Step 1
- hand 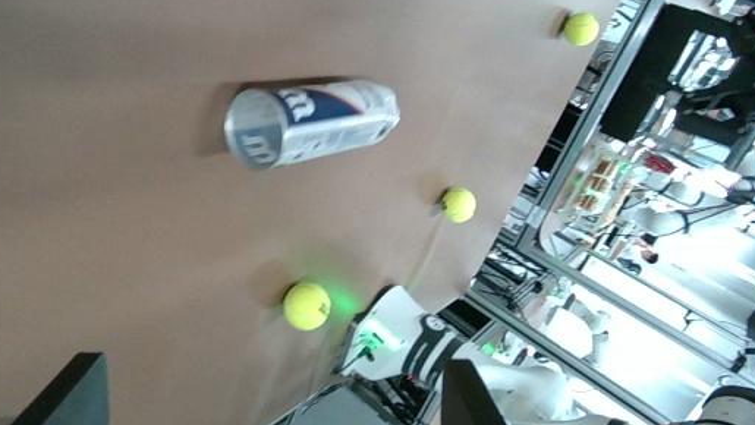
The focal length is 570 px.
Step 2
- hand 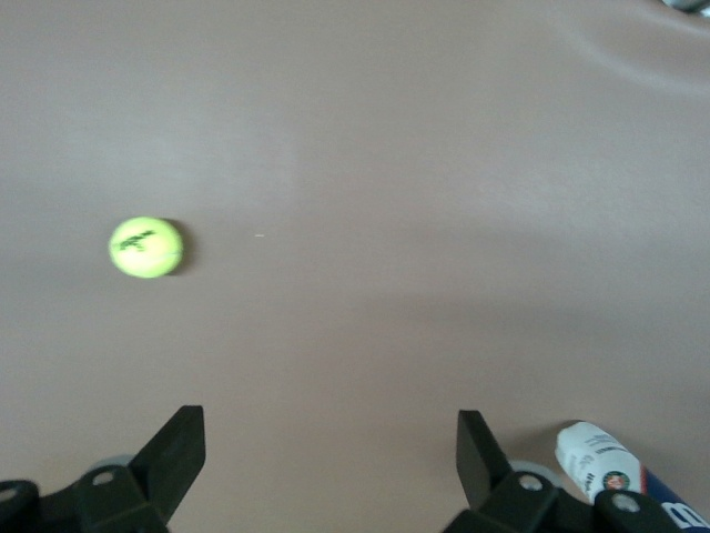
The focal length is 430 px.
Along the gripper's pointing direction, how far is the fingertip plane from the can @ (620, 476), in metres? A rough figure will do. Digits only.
0.28
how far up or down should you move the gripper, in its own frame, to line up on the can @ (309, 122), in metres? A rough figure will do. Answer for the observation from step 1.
up by 0.08
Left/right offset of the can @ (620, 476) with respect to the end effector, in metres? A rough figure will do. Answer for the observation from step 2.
right by 0.29
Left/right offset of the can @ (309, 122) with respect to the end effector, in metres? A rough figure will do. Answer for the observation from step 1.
right by 0.01
